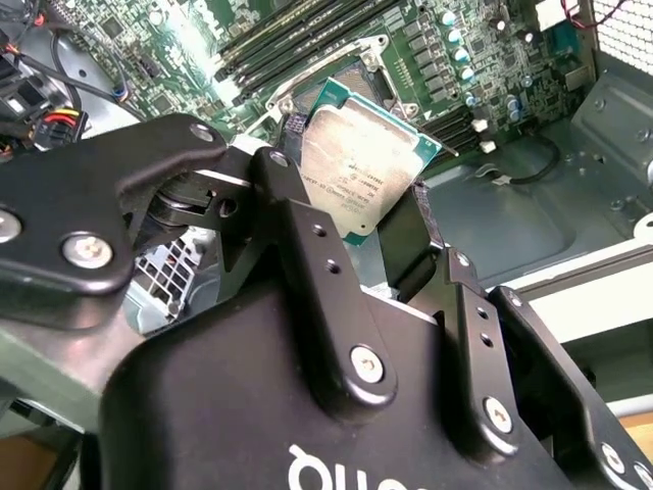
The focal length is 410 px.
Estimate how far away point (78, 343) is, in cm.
6.2
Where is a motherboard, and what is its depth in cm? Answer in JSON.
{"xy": [461, 68], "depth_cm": 29.0}
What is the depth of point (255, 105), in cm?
31.4
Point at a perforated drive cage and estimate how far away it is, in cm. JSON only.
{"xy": [626, 33], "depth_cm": 21.2}
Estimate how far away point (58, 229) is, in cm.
6.1
